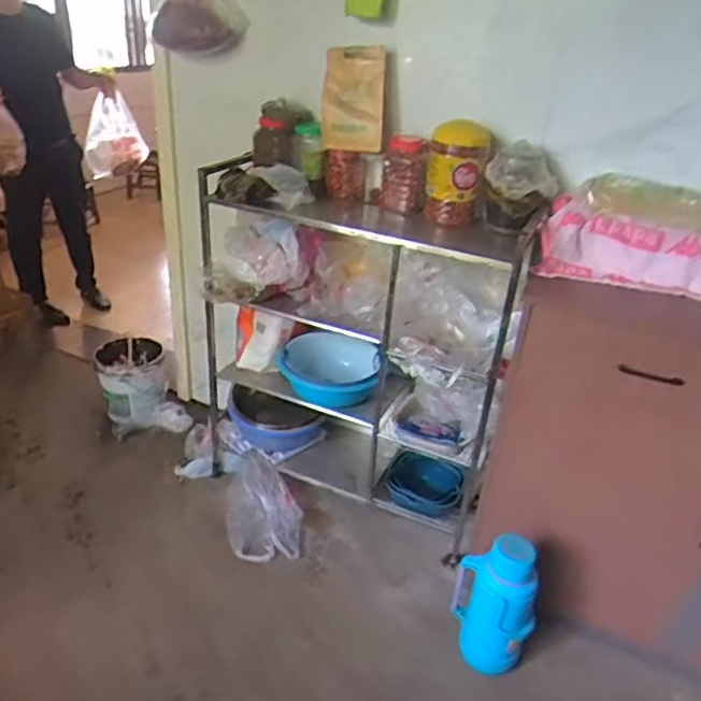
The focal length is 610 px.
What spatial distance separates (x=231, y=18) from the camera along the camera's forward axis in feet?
5.534

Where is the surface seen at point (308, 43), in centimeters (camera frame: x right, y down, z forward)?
(-11.2, -80.8, 161.4)

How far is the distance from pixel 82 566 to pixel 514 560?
3.885 feet

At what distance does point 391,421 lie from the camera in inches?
70.24

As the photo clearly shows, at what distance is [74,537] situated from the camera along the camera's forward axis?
1.824 metres

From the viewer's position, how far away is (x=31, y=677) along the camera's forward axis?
1.446 metres

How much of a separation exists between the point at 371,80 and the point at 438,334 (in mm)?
682

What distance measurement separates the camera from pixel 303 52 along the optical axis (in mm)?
1631

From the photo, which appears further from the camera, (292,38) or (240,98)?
(240,98)

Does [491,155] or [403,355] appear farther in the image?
[403,355]

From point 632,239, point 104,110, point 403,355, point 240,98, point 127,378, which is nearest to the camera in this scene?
point 632,239

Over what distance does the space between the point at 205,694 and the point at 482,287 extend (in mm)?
1232

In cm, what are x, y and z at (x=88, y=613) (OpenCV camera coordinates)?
(-68.5, 68.8, 160.4)

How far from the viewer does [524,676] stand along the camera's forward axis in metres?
1.417

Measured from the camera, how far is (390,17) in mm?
1483

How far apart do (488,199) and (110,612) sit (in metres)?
1.441

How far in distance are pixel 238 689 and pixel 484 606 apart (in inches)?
24.54

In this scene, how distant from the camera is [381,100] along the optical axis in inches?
62.61

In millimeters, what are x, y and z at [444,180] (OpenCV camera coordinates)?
(241, -437, 1571)

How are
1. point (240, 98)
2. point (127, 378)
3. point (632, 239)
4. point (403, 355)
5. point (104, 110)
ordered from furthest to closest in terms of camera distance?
point (104, 110) > point (127, 378) > point (240, 98) > point (403, 355) > point (632, 239)

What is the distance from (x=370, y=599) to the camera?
170.8 centimetres

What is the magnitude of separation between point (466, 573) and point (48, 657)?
3.419 feet

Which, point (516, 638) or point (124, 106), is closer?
point (516, 638)
